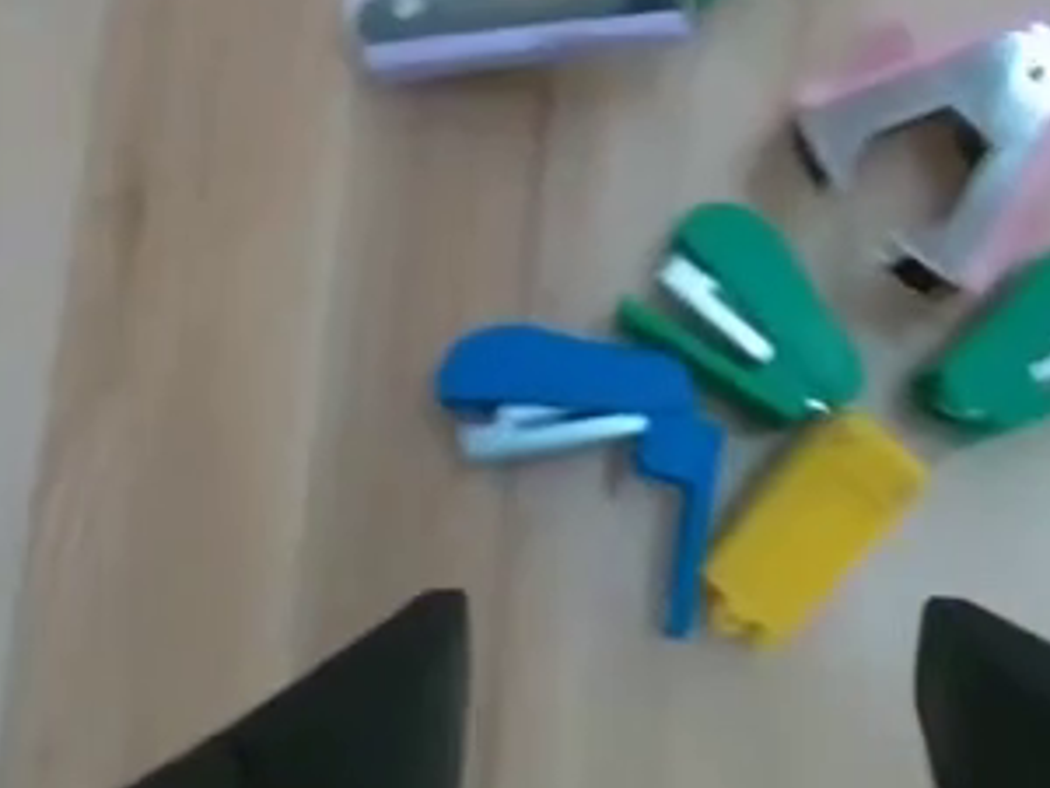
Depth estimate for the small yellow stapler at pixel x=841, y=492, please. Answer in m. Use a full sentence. The camera sees the small yellow stapler at pixel x=841, y=492 at a depth of 0.169m.
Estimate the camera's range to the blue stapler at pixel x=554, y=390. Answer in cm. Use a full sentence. The camera sees the blue stapler at pixel x=554, y=390 at a depth of 17.4cm.
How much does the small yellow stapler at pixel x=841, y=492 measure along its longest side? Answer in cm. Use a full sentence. The longest measurement of the small yellow stapler at pixel x=841, y=492 is around 4.0cm.
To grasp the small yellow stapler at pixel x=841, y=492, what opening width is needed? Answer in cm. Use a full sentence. The small yellow stapler at pixel x=841, y=492 measures 1.8cm across.
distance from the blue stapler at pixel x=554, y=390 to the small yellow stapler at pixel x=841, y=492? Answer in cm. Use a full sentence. The actual distance between the blue stapler at pixel x=554, y=390 and the small yellow stapler at pixel x=841, y=492 is close to 4.6cm.
